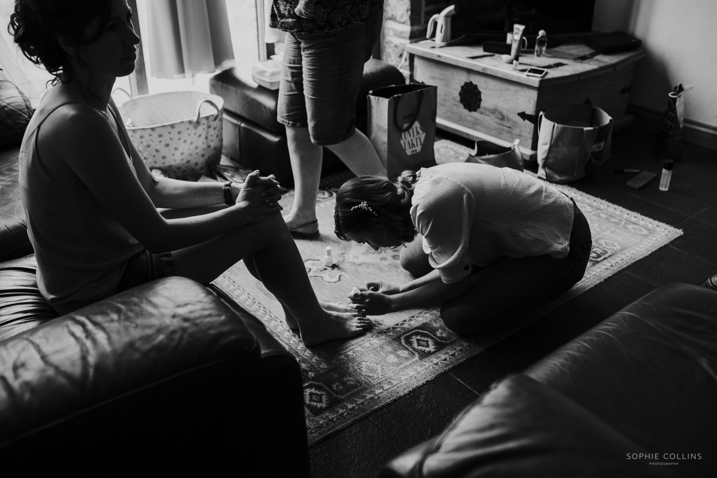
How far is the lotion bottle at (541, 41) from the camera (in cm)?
301.6
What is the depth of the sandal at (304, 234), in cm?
233.6
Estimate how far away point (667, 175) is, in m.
2.627
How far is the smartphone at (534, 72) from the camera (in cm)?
277.7
